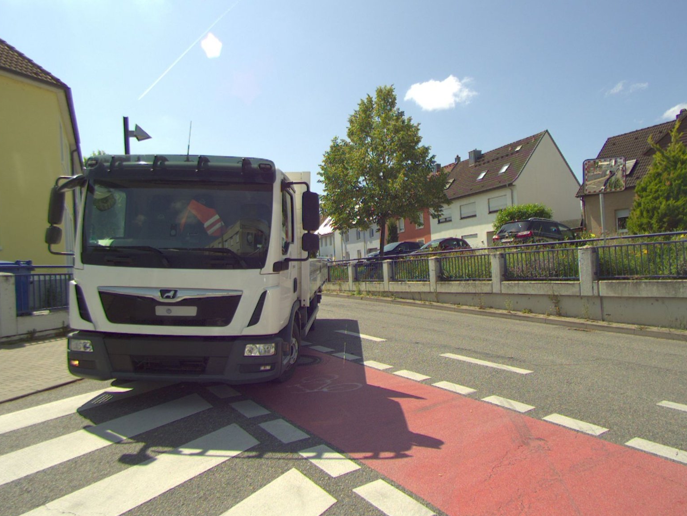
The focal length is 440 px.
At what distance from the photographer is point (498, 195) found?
39528mm

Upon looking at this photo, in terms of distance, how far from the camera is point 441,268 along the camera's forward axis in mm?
14927

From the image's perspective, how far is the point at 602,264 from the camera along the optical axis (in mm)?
10930

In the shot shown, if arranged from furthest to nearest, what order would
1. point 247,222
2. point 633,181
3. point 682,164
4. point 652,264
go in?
point 633,181
point 682,164
point 652,264
point 247,222

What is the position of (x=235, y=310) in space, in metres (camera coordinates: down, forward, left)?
(0.53, 4.59, 1.14)

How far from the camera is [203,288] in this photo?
459 centimetres

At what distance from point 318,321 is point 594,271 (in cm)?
687

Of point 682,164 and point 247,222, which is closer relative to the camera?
point 247,222

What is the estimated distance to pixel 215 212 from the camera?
19.4 feet

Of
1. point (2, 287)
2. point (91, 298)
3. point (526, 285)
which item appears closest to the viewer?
point (91, 298)

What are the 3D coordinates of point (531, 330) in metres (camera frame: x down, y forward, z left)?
(1.52, 9.70, -4.10)

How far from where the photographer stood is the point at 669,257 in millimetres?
10003

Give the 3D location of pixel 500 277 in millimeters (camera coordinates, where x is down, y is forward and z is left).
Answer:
(550, 13031, -4615)

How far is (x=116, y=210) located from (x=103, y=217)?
211 millimetres

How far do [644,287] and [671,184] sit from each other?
1630 centimetres

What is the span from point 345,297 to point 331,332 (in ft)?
27.1

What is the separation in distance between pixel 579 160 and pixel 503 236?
498cm

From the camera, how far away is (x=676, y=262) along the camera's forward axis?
378 inches

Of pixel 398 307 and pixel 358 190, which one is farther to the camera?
pixel 358 190

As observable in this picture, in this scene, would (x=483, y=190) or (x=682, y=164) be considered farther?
(x=483, y=190)

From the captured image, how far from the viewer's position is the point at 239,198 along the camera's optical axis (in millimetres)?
6041

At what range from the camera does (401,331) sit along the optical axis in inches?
356

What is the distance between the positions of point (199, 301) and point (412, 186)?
54.9 feet
